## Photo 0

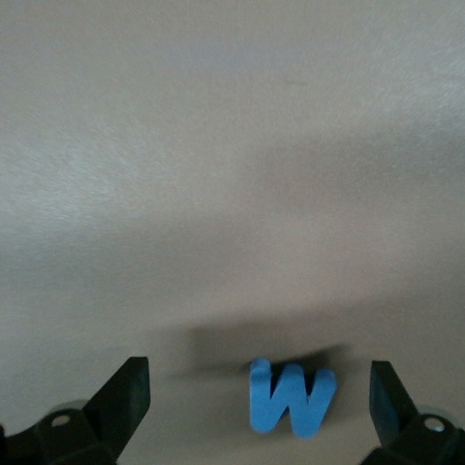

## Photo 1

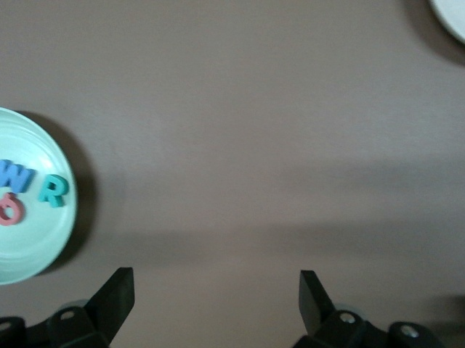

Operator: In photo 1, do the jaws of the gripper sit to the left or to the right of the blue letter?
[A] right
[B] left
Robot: [A] right
